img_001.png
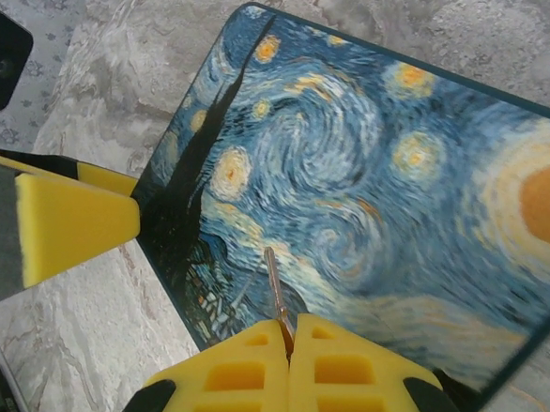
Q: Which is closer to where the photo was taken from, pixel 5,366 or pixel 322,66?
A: Pixel 322,66
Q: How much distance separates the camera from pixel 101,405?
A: Approx. 30.5 centimeters
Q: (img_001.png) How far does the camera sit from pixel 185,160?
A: Approx. 17.3 centimeters
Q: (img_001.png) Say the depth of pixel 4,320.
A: Approx. 47.9 centimeters
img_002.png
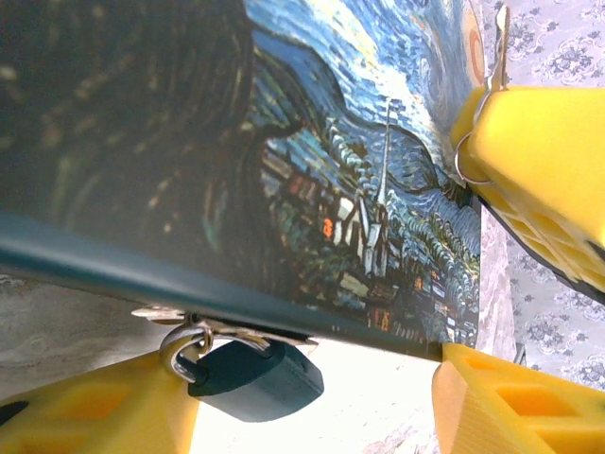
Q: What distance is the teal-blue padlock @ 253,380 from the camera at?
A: Approx. 7.4 centimeters
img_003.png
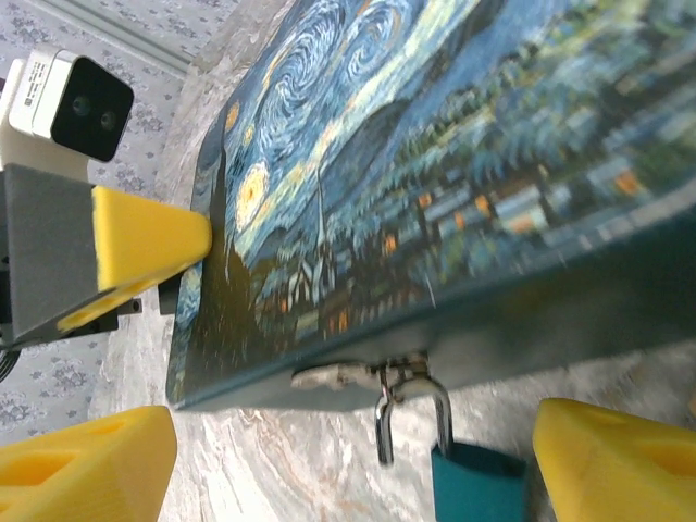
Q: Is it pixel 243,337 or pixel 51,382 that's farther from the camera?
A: Pixel 51,382
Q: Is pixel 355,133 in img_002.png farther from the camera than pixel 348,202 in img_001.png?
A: No
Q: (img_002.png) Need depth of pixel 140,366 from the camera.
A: Approx. 7.8 centimeters
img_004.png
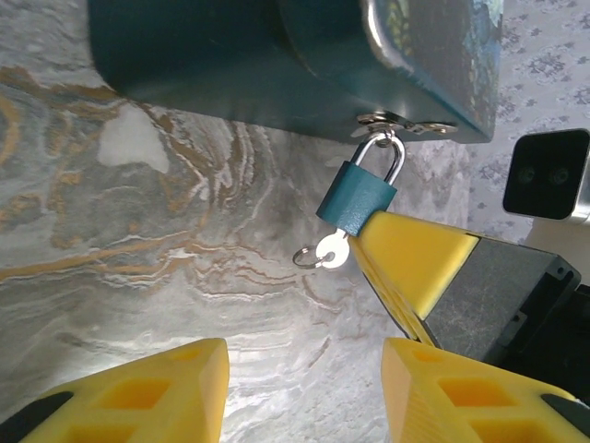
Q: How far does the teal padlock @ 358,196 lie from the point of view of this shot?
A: Approx. 13.5 centimeters
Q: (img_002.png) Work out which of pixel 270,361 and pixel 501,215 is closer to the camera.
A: Pixel 270,361
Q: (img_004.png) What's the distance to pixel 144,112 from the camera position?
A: Approx. 10.3 centimeters
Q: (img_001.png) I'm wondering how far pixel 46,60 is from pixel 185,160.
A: Approx. 58.4 centimeters
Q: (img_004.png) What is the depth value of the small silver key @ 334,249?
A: Approx. 14.7 centimeters
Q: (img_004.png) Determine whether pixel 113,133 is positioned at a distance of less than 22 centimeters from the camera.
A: Yes
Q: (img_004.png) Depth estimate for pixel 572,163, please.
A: Approx. 16.1 centimeters
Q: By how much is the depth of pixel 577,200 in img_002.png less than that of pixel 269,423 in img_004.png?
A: 8.8 centimeters
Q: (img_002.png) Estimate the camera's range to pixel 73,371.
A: Approx. 9.3 centimeters
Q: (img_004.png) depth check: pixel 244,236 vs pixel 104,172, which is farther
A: Pixel 244,236
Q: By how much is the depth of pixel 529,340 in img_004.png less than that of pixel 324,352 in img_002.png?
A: 3.0 centimeters
